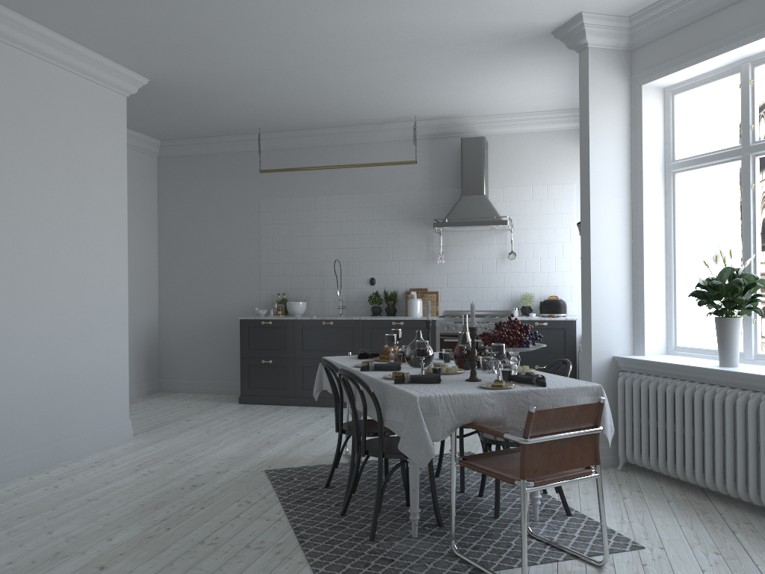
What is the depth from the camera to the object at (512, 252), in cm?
761.1
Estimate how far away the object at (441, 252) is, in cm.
783.4
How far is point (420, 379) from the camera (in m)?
3.573
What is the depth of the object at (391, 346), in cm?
440.5
